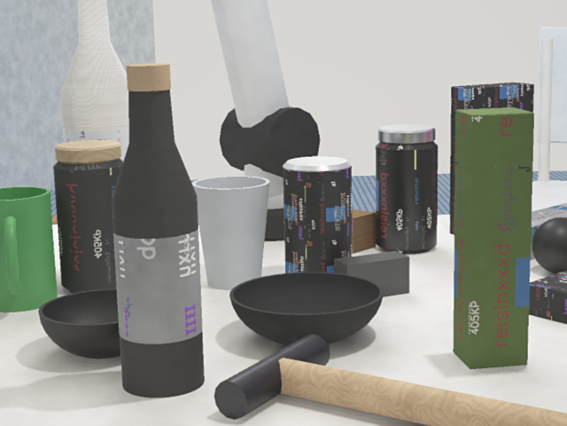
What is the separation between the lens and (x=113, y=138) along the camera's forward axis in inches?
40.34

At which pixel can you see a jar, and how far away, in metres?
[86, 212], 0.951 metres

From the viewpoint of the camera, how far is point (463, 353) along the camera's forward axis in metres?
0.76

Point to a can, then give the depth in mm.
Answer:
[316,213], 947 mm

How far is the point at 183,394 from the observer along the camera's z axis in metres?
0.72

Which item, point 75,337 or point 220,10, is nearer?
point 75,337

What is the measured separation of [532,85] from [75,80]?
1.711 feet

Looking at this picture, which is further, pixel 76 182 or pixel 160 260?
pixel 76 182

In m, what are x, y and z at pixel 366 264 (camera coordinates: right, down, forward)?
(0.076, 0.048, 0.930)

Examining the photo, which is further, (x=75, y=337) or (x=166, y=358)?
(x=75, y=337)

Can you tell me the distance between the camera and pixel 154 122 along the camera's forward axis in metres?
0.69

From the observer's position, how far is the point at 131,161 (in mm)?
692

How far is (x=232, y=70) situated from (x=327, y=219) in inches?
11.20

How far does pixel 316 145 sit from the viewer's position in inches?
47.15

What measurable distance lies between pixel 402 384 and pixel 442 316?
0.769ft

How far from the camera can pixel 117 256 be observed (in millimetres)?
706

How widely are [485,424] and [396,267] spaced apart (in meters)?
0.33

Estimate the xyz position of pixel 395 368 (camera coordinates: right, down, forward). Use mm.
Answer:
(84, 117, 758)

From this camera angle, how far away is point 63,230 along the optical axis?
37.97 inches
